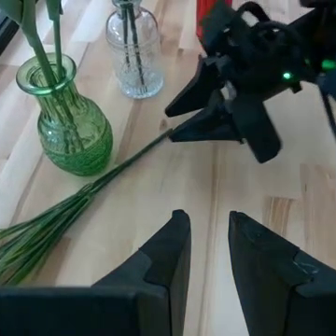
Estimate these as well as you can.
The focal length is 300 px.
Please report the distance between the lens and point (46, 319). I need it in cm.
I'd say 3.7 cm.

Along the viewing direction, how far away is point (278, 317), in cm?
I'd estimate 6.2 cm.

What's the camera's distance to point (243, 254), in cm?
Depth: 8.4 cm.

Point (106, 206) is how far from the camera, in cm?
The depth is 33.7 cm.

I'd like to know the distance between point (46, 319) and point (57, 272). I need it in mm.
Around 295 mm.

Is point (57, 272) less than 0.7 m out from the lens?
Yes.

